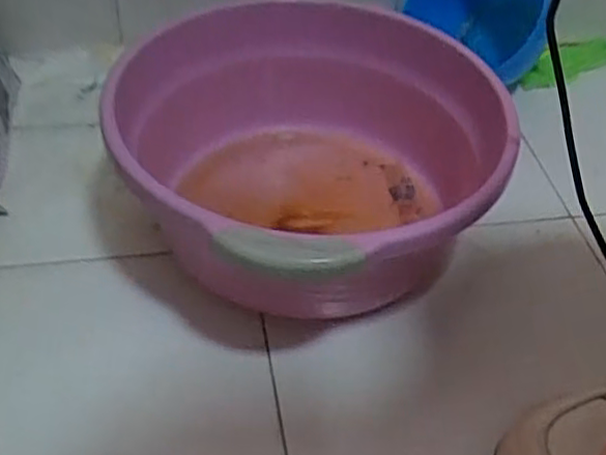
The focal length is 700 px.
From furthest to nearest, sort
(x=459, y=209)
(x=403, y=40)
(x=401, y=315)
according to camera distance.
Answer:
(x=403, y=40) > (x=401, y=315) > (x=459, y=209)

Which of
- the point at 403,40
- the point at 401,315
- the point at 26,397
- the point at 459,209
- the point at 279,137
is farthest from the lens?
the point at 279,137

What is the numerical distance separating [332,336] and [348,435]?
82 mm

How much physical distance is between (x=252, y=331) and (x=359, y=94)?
0.850 ft

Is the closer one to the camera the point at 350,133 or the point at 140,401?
the point at 140,401

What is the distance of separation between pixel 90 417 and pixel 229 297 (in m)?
0.129

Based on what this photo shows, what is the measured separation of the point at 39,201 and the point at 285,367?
0.284 metres

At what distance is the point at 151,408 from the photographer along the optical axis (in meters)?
0.483

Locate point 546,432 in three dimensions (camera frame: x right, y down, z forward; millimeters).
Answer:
(148, 124, 412)

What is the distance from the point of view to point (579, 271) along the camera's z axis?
590 millimetres

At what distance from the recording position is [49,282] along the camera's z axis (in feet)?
1.799

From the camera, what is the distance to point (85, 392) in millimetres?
491

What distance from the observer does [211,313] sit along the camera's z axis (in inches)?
21.91

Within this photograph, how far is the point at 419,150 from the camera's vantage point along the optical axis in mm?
702

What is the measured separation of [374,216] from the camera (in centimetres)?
62.8

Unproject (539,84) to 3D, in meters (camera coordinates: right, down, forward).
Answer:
(0.281, -0.170, 0.822)

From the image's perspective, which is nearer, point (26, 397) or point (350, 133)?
point (26, 397)

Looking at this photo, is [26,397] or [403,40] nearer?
[26,397]

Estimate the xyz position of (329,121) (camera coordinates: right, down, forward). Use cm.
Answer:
(2.7, -10.3, 68.5)

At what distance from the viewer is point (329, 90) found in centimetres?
66.2

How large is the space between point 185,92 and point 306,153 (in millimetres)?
128

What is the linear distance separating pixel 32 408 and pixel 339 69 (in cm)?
39.5

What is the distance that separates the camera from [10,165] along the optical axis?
64.9 cm
